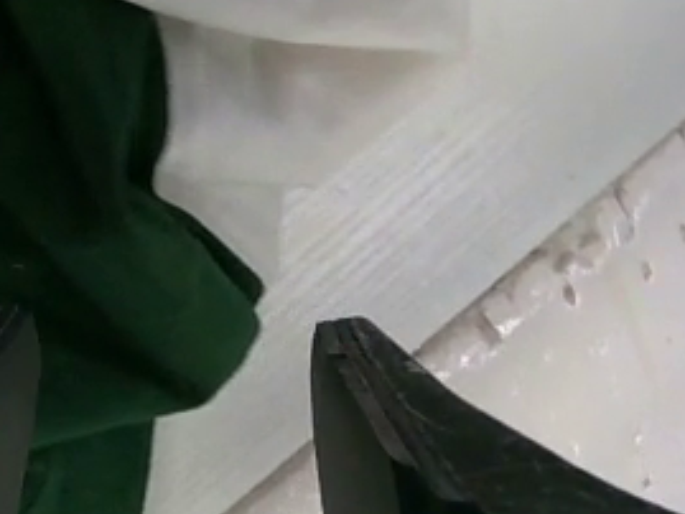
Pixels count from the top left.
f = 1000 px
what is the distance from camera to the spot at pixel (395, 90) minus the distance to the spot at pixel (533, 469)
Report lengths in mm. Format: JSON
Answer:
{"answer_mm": 162}
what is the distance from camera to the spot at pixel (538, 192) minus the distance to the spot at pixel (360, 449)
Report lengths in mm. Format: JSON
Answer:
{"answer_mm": 186}
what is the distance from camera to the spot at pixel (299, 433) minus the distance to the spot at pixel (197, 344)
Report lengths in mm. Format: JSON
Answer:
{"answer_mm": 84}
